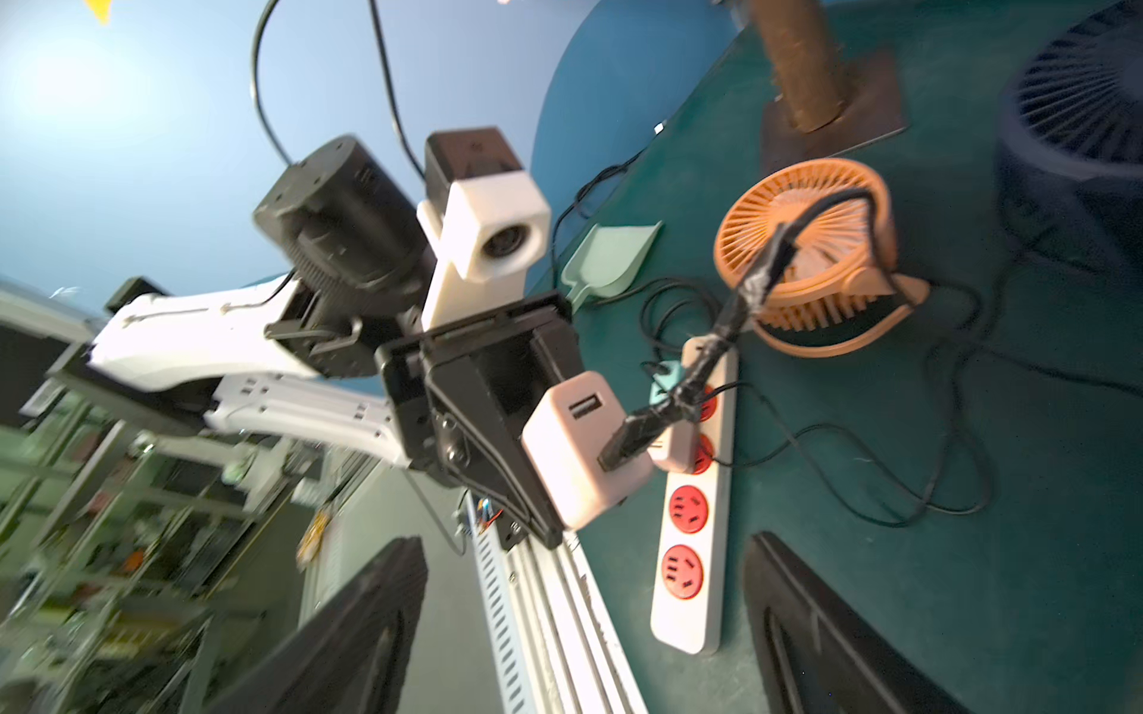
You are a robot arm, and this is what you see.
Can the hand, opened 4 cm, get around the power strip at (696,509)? No.
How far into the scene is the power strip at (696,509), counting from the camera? 34.1 cm.
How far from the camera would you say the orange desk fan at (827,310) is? 32.6 cm.
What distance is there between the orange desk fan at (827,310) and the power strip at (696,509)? 18.8 cm.
